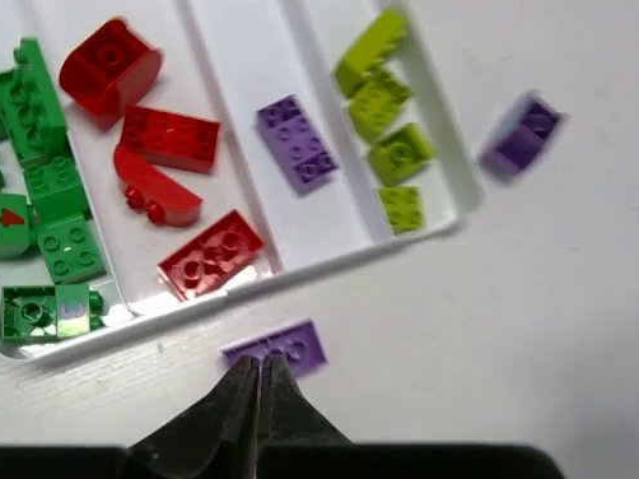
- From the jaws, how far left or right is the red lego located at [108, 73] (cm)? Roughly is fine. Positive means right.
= -10
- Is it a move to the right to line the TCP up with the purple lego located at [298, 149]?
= yes
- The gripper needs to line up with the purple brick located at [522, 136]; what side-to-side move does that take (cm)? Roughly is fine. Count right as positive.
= +19
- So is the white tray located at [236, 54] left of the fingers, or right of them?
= left
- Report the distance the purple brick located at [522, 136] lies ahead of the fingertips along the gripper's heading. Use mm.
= 255
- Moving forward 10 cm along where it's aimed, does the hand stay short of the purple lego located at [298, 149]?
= yes
